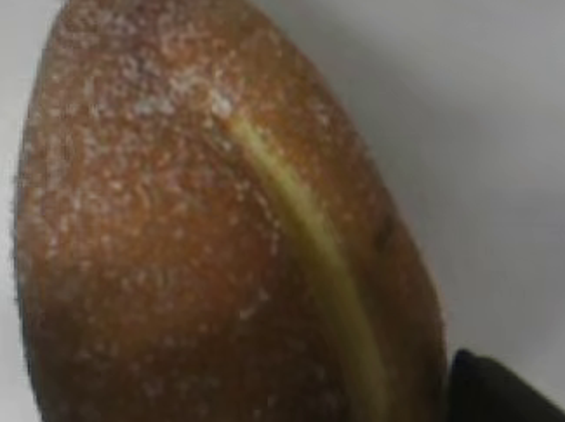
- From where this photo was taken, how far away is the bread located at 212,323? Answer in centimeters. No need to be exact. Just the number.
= 11
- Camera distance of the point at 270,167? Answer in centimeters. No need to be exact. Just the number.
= 11
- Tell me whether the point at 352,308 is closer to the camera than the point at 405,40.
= Yes.
